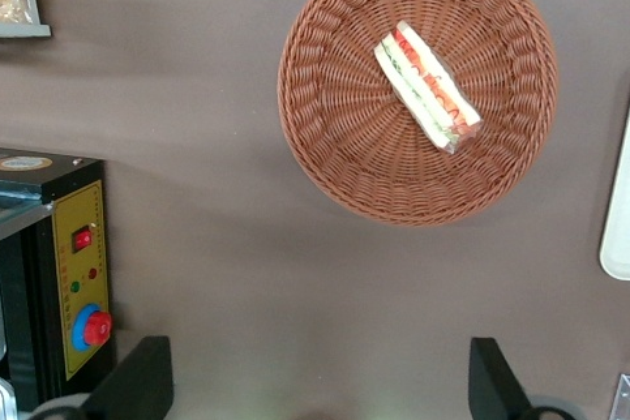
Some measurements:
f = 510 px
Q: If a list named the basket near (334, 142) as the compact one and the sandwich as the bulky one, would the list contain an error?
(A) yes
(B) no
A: A
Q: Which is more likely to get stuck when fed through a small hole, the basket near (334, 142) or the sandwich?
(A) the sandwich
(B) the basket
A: B
